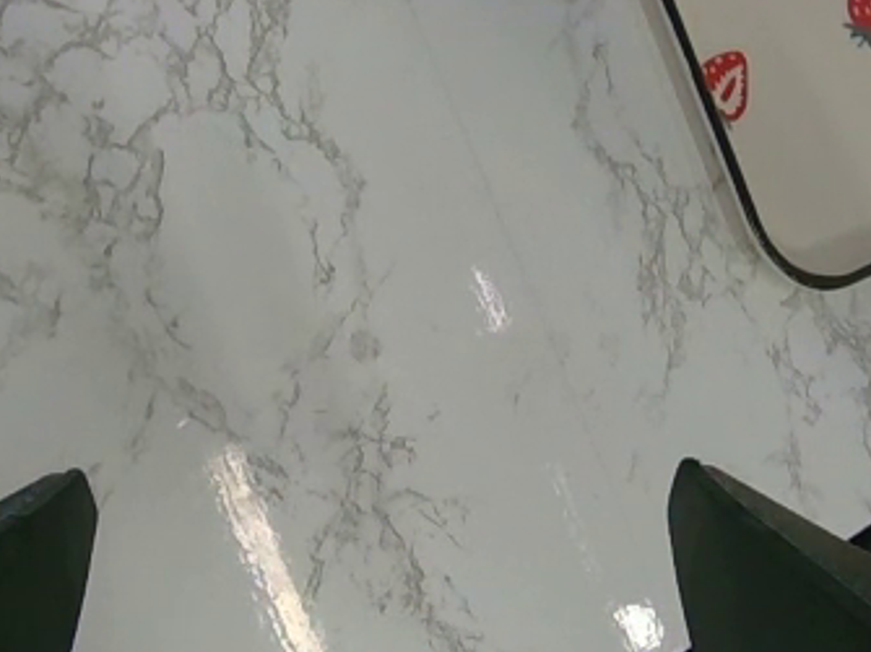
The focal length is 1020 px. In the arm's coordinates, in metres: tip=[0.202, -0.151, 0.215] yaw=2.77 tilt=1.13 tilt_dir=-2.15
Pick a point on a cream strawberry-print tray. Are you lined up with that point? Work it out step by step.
Cream strawberry-print tray: at (828, 125)
Going straight down, the gripper lands at: (131, 537)
Offset right in the picture ~ 0.330 m
Offset up in the picture ~ 0.205 m
Picture right, in the arm's axes = (cos(yaw), sin(yaw)) = (cos(2.77), sin(2.77)) = (-0.932, 0.363)
Picture up, in the arm's axes = (-sin(yaw), cos(yaw)) = (-0.363, -0.932)
Move = offset right * picture right + offset up * picture up = 0.330 * (-0.932, 0.363) + 0.205 * (-0.363, -0.932) = (-0.382, -0.071) m
New position = tip + move = (0.202, -0.151) + (-0.382, -0.071) = (-0.180, -0.222) m
Distance to move = sqrt((-0.382)**2 + (-0.071)**2) = 0.389 m
Lined up (within 0.02 m)? 0.389 >= 0.02, so no
